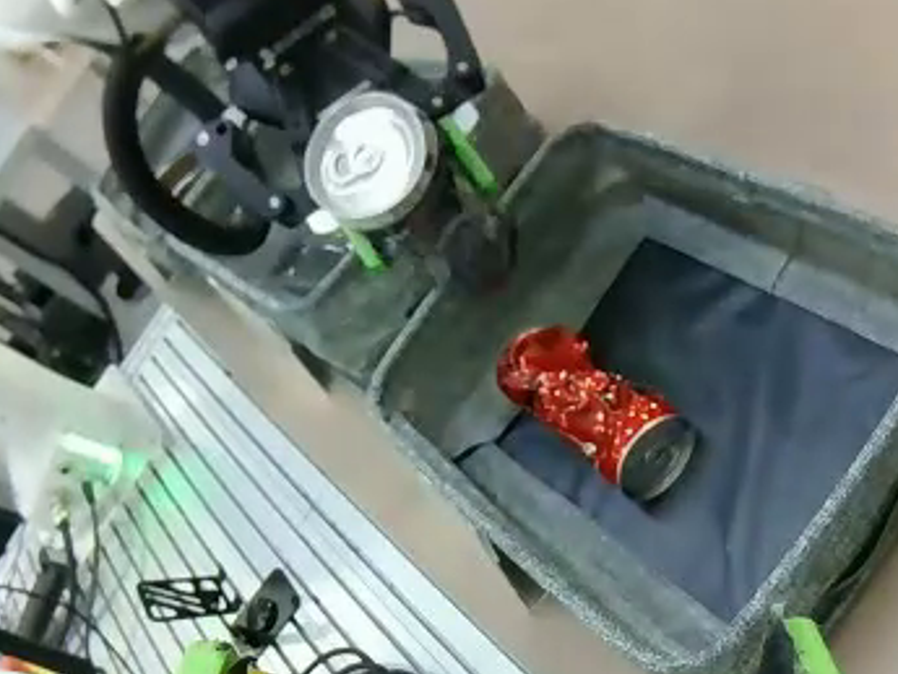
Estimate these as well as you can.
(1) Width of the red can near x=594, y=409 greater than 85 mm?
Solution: No.
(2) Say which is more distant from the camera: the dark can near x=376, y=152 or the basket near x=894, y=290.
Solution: The basket.
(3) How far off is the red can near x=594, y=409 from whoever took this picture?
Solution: 497 mm.
